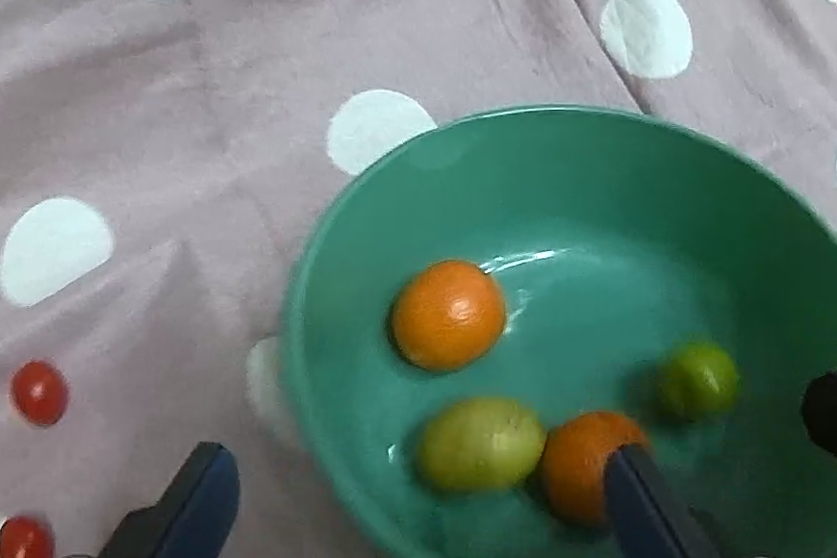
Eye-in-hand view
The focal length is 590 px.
A string stretched from the lime near [698, 380] to the green bowl near [331, 267] would measure 14.1 centimeters.
The yellow-green fruit near [482, 443] has a width of 4.5 centimeters.
From the lens, the lime near [698, 380] is about 20.5 centimeters away.
Between the blanket near [139, 104] and the yellow-green fruit near [482, 443], the distance is 25.2 centimeters.
